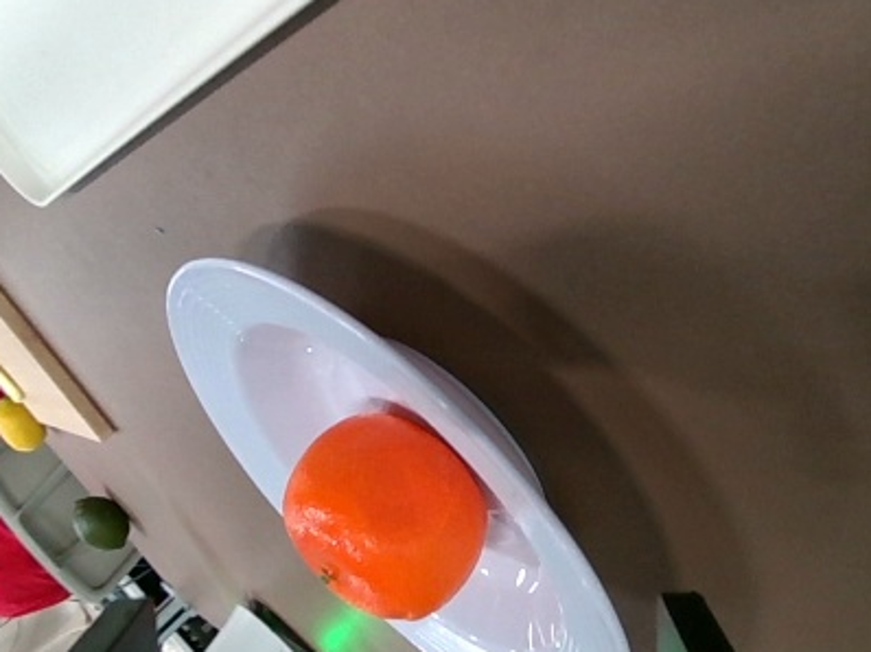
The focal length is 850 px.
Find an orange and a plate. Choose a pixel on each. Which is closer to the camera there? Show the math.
Orange: pixel (386, 504), depth ≈ 28.2 cm
Plate: pixel (279, 362), depth ≈ 33.0 cm
Compare the depths: 28.2 < 33.0
Closer: orange
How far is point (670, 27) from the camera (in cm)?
15.0
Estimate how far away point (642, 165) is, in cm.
17.4
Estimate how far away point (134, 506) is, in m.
1.069
